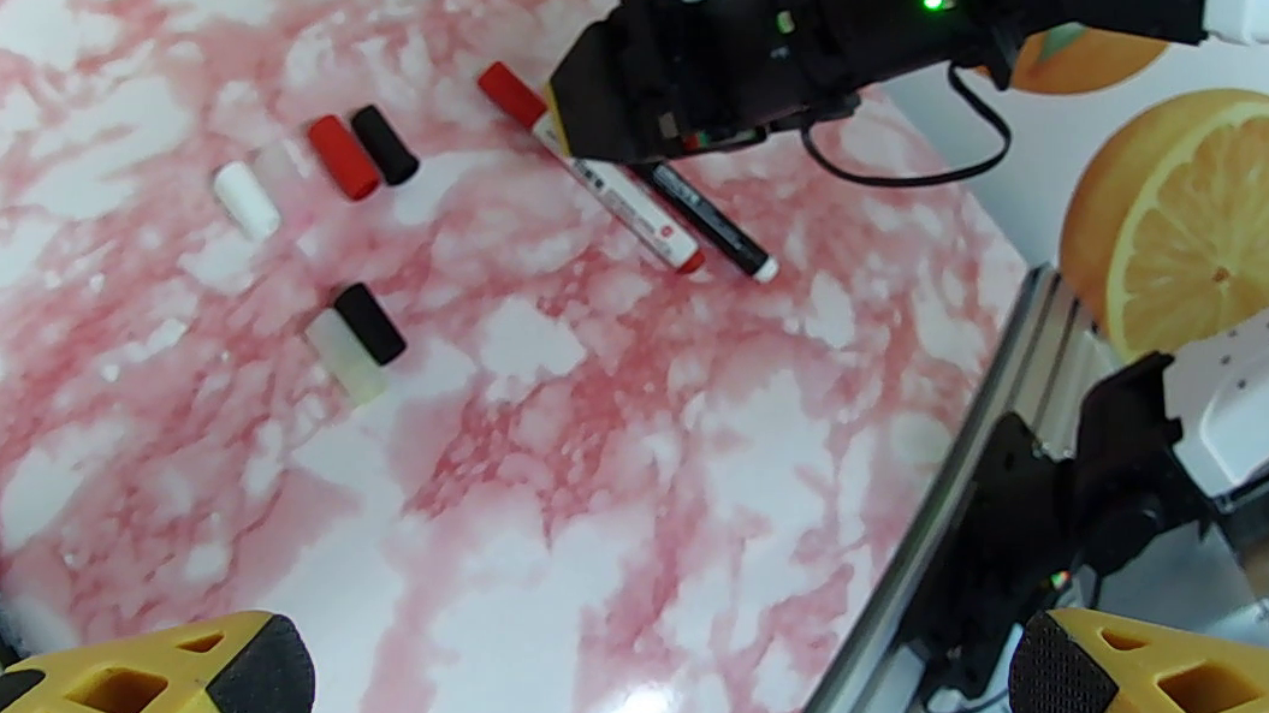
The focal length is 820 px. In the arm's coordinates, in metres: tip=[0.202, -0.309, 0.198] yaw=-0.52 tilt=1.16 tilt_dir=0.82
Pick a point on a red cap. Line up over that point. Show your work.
Red cap: pixel (515, 99)
Spot straight below the gripper: (343, 710)
Gap right in the picture ≈ 0.036 m
Gap up in the picture ≈ 0.286 m
Picture right, in the arm's axes = (cos(yaw), sin(yaw)) = (cos(-0.52), sin(-0.52)) = (0.868, -0.497)
Picture up, in the arm's axes = (-sin(yaw), cos(yaw)) = (0.497, 0.868)
Move = gap right × picture right + gap up × picture up = 0.036 × (0.868, -0.497) + 0.286 × (0.497, 0.868) = (0.173, 0.230) m
New position = tip + move = (0.202, -0.309) + (0.173, 0.230) = (0.375, -0.079) m
Distance to move = √(0.173² + 0.230²) = 0.288 m
Lined up to begin with (within 0.02 m)? 0.288 ≥ 0.02, so no
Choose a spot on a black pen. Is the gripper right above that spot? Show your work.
Black pen: pixel (703, 214)
Spot straight below the gripper: (343, 710)
Gap right in the picture ≈ 0.143 m
Gap up in the picture ≈ 0.252 m
Picture right, in the arm's axes = (cos(yaw), sin(yaw)) = (cos(-0.52), sin(-0.52)) = (0.868, -0.497)
Picture up, in the arm's axes = (-sin(yaw), cos(yaw)) = (0.497, 0.868)
Move = gap right × picture right + gap up × picture up = 0.143 × (0.868, -0.497) + 0.252 × (0.497, 0.868) = (0.249, 0.148) m
New position = tip + move = (0.202, -0.309) + (0.249, 0.148) = (0.451, -0.161) m
Distance to move = √(0.249² + 0.148²) = 0.290 m
Lined up (within 0.02 m)? 0.290 ≥ 0.02, so no
